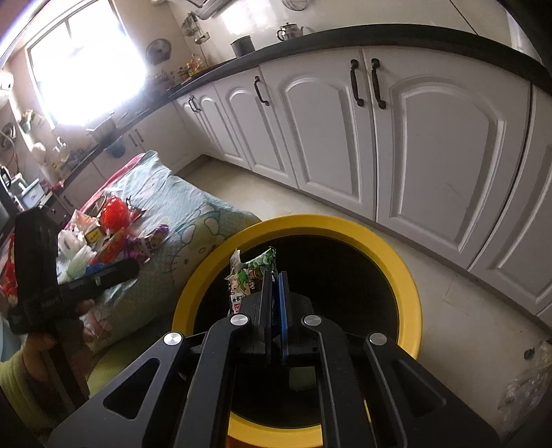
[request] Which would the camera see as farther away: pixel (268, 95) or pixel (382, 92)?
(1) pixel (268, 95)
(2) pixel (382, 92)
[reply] 1
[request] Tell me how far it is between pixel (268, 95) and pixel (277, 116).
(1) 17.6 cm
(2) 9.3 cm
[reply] 2
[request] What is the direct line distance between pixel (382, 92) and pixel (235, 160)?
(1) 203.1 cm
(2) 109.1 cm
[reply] 2
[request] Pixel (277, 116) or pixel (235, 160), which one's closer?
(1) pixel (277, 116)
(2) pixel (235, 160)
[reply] 1
